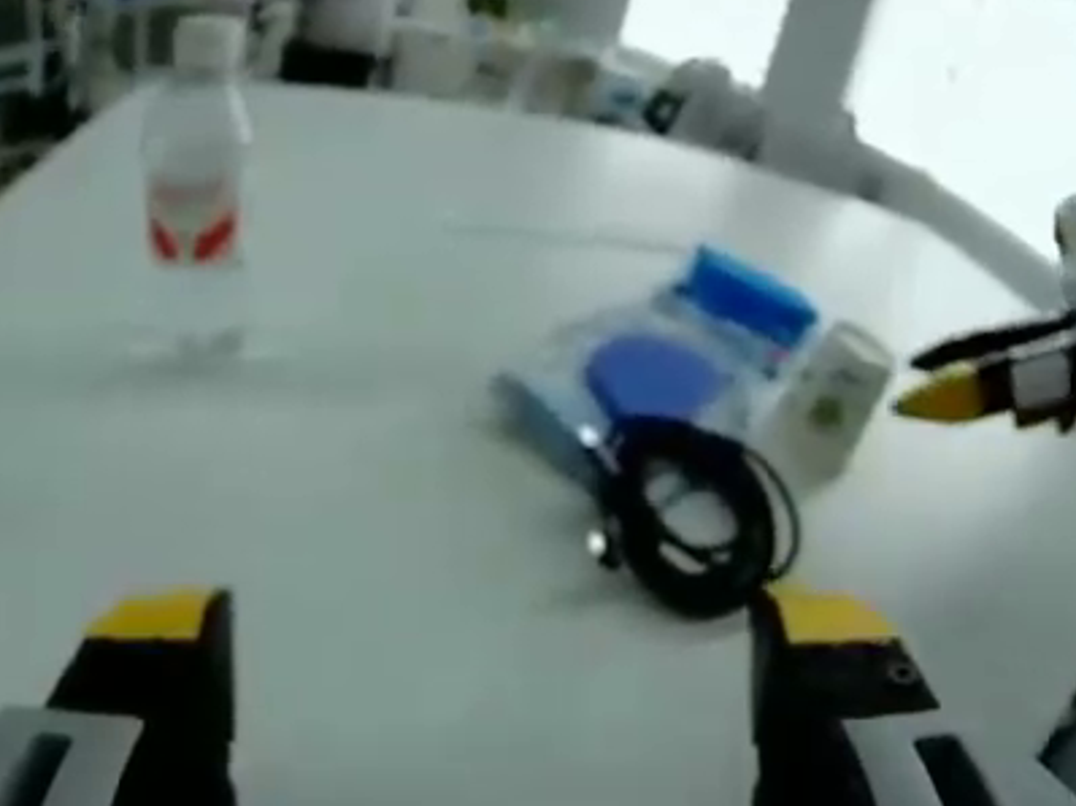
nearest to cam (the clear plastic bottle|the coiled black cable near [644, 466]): clear plastic bottle
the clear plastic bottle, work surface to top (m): 0.165
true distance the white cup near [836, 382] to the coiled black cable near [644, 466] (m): 0.136
